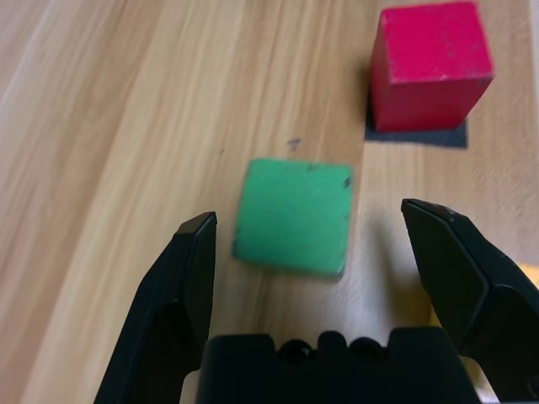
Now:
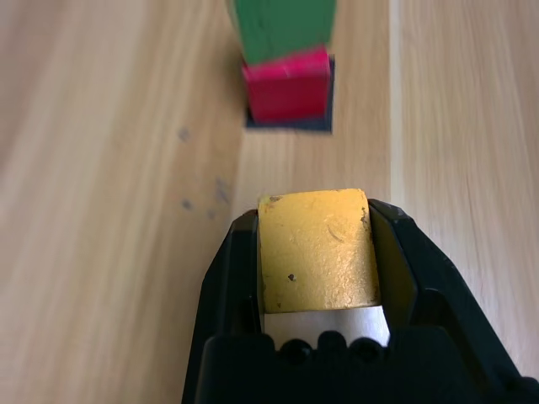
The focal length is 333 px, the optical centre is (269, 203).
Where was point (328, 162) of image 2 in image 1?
[464, 181]
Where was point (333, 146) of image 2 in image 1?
[471, 163]
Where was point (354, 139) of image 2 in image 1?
[496, 154]
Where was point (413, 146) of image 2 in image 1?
out of view
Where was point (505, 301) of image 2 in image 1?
out of view
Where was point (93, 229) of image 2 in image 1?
hidden
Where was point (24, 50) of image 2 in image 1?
[125, 54]
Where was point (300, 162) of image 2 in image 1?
[431, 179]
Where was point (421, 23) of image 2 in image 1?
out of view
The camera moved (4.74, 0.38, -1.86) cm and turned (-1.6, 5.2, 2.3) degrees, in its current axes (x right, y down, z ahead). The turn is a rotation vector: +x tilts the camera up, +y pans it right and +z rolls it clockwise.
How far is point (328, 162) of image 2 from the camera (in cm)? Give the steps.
In image 1: (464, 181)
Lens distortion: small
Corrected for the turn = (464, 181) rotated by (1.6, -5.2, -2.3) degrees = (425, 166)
Parallax in x = 425 − 328 = 97 px
Pixels from centre = 425 − 269 = 156 px
Depth = (focal length × move right − pixels from centre × move ahead) ÷ parallax = (333 × 4.74 − 156 × (-1.86)) ÷ 97 = (1578.42 − (-290.16)) ÷ 97 = 1868.58 ÷ 97 = 19.3 cm
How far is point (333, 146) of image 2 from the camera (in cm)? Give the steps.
In image 1: (471, 163)
Lens distortion: small
Corrected for the turn = (471, 163) rotated by (1.6, -5.2, -2.3) degrees = (431, 149)
Parallax in x = 431 − 333 = 98 px
Pixels from centre = 431 − 269 = 162 px
Depth = (focal length × move right − pixels from centre × move ahead) ÷ parallax = (333 × 4.74 − 162 × (-1.86)) ÷ 98 = (1578.42 − (-301.32)) ÷ 98 = 1879.74 ÷ 98 = 19.2 cm
